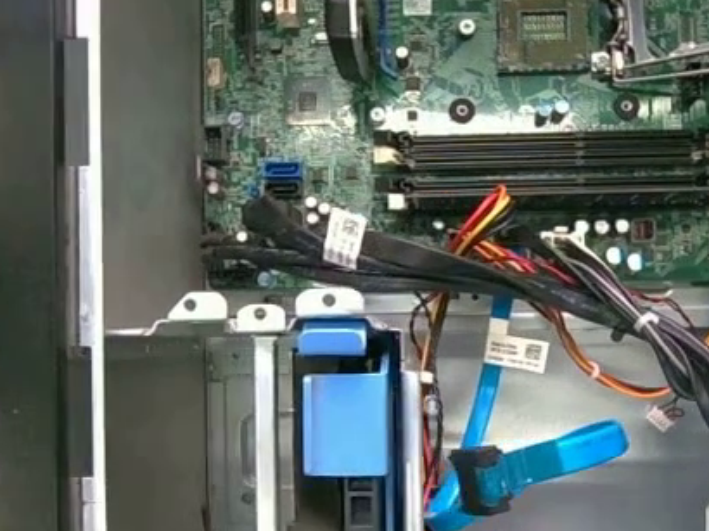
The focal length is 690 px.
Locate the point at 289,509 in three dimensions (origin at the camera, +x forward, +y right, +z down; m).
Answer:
(0.181, -0.017, 0.066)

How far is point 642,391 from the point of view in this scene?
0.30 metres

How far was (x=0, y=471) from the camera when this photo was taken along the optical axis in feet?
0.54

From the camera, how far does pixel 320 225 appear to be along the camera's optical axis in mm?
317

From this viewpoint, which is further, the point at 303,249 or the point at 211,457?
the point at 211,457

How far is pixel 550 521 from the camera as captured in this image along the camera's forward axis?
12.43 inches

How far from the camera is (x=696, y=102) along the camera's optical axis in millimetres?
310

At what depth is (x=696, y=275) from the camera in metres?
0.30

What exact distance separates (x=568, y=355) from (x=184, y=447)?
0.18 metres

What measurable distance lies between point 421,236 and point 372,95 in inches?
2.73

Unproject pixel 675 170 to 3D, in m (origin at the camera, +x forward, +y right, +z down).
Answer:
(0.303, 0.143, -0.042)

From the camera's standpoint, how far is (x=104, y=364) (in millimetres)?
173

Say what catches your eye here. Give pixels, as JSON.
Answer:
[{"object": "flat blue disk wire", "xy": [540, 464]}]

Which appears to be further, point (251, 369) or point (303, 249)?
point (251, 369)

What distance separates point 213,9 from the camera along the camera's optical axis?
338 mm

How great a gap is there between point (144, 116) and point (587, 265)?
172mm

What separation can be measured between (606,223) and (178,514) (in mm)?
221

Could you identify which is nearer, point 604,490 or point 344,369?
point 344,369
